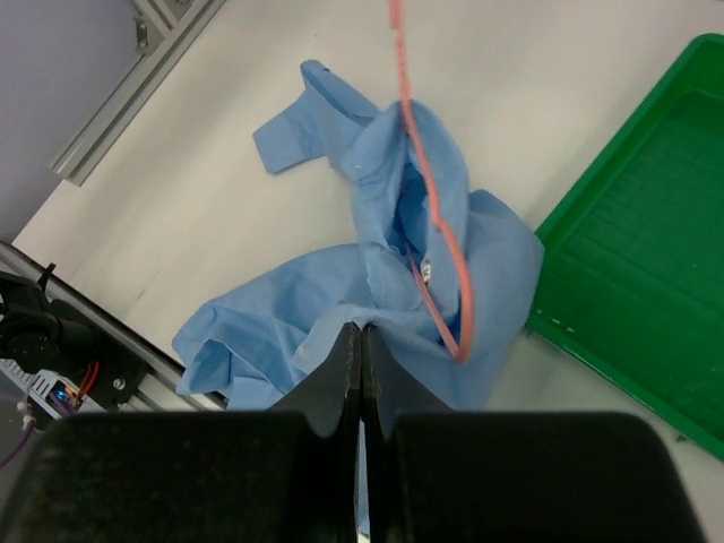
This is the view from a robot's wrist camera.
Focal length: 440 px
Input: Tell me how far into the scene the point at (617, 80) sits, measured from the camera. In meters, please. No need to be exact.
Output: 0.53 meters
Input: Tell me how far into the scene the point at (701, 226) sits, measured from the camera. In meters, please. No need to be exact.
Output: 0.44 meters
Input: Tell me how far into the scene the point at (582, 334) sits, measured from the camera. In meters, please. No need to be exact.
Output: 0.43 meters
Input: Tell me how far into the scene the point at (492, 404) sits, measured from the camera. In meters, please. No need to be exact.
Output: 0.43 meters
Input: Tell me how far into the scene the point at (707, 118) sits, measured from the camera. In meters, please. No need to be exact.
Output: 0.48 meters
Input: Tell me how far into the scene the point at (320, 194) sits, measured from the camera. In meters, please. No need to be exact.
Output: 0.57 meters
